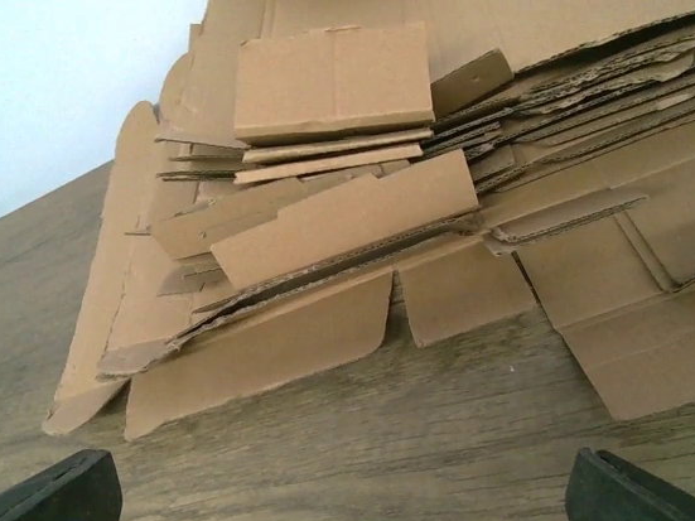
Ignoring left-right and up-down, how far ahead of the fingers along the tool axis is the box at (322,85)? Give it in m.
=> 0.169
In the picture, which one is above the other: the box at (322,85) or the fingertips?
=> the box at (322,85)
